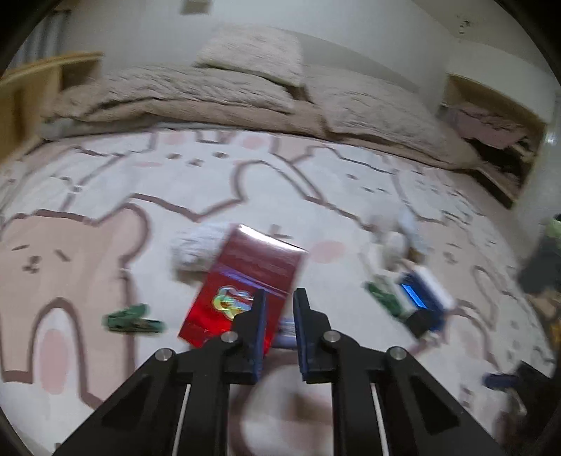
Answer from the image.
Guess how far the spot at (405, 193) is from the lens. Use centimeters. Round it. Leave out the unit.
41
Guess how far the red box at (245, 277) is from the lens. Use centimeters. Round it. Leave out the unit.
13
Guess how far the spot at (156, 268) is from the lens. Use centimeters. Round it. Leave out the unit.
18
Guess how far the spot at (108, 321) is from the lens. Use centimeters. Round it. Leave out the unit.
12
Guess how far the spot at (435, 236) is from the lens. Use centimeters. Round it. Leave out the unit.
31
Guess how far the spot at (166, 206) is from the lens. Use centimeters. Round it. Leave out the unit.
24
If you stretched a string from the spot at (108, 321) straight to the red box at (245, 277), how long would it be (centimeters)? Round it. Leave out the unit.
12
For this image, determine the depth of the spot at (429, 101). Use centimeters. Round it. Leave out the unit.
93
